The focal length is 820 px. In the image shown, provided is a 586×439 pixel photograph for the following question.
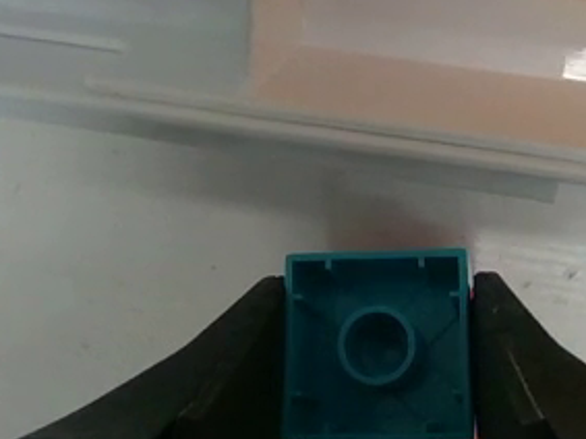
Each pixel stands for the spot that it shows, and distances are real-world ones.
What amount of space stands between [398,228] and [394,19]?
0.152ft

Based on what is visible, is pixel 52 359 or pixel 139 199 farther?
pixel 52 359

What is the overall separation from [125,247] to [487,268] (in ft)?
0.263

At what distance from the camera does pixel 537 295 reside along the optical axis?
0.169 metres

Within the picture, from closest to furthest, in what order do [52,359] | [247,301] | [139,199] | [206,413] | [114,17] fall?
[206,413], [247,301], [114,17], [139,199], [52,359]

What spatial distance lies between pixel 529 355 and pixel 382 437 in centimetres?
4.3

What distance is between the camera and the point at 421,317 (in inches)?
5.56

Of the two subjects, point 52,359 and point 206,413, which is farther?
point 52,359

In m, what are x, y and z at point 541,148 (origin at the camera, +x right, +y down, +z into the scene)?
(0.035, -0.010, 0.111)

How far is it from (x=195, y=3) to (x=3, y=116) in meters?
0.056

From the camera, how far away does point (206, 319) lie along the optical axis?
192 mm

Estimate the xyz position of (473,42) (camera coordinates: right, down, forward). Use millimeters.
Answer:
(32, -31, 142)

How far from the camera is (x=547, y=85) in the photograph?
136 mm

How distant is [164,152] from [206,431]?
97mm

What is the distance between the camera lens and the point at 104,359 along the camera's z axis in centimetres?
20.5

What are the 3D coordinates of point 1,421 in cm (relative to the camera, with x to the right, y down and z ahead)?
(-7.3, 5.1, 22.2)

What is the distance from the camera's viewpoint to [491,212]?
163 mm

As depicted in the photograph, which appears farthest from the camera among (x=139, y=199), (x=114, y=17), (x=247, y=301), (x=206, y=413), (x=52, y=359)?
(x=52, y=359)

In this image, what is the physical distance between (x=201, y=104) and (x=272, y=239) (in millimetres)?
62

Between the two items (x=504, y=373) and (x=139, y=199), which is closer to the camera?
(x=504, y=373)

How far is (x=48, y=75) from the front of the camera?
0.425ft

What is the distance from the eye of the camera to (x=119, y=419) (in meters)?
0.088

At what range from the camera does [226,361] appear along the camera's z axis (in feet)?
0.343
